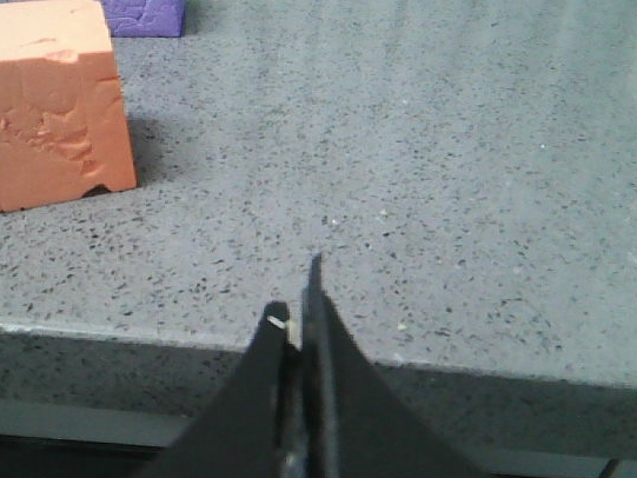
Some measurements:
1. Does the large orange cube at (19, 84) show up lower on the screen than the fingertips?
No.
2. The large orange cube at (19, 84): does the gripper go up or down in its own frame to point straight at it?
It's up.
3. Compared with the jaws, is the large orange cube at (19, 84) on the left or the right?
Left!
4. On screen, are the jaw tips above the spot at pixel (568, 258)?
No.
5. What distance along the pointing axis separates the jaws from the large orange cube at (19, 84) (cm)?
Still 9.6 centimetres.
